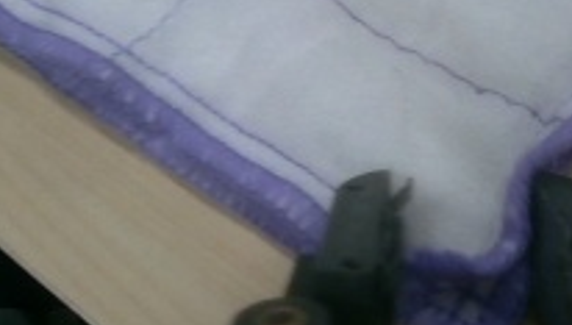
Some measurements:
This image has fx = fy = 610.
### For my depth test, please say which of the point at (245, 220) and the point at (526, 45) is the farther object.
The point at (245, 220)

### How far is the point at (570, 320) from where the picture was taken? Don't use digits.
Seven centimetres

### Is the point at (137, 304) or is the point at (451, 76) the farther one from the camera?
The point at (137, 304)

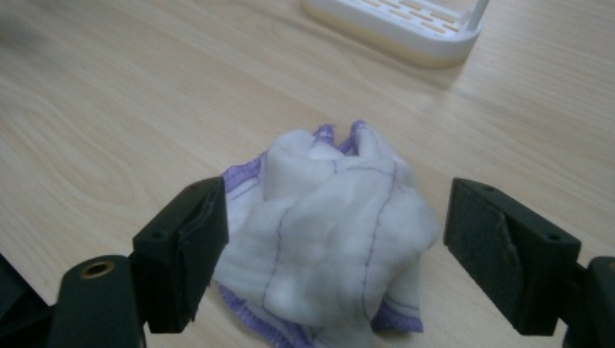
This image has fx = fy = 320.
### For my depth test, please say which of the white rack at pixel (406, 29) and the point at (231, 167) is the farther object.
The white rack at pixel (406, 29)

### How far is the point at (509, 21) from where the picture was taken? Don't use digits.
Twenty-nine centimetres

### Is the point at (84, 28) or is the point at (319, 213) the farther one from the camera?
The point at (84, 28)

